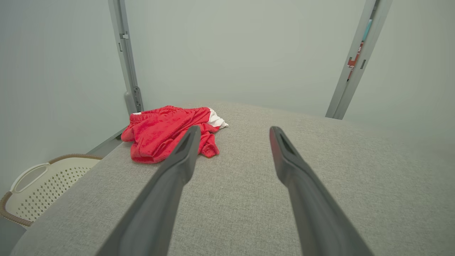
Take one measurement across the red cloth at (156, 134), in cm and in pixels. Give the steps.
Actual size ≈ 18.4 cm
Edges: (121, 138), (218, 128)
Size in pixels = √((218 − 121)² + (138 − 128)²) = 98 px
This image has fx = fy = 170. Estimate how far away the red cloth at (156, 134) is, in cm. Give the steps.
Distance = focal length × actual size ÷ size in pixels = 170 × 18.4 ÷ 98 = 31.9 cm
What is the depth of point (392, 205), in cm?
22.9
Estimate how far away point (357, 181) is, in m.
0.264
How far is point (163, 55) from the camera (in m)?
0.820
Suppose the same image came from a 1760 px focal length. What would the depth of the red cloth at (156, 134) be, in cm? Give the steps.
Distance = focal length × actual size ÷ size in pixels = 1760 × 18.4 ÷ 98 = 330.4 cm
